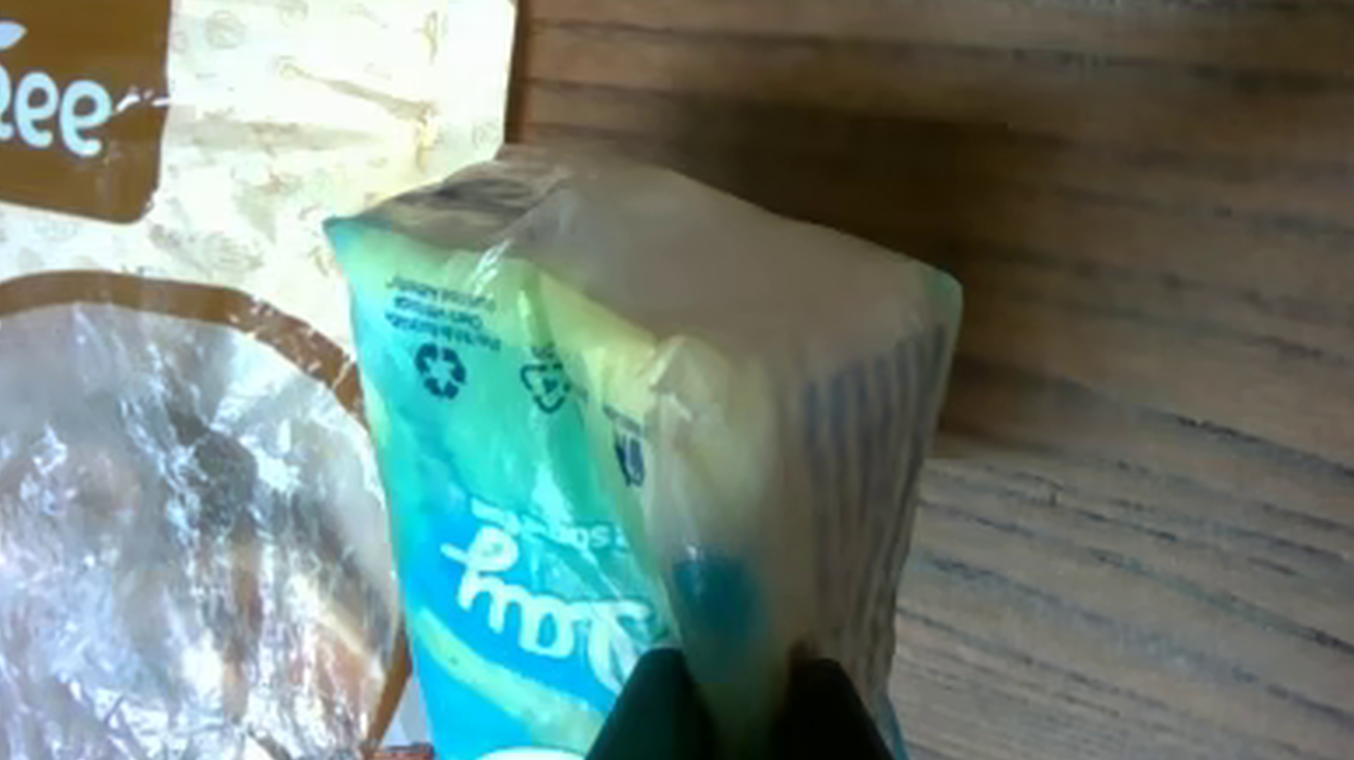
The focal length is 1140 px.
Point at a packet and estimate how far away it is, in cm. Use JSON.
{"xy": [656, 358], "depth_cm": 8.1}
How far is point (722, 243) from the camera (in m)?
0.10
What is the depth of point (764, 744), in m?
0.09
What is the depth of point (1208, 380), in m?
0.13
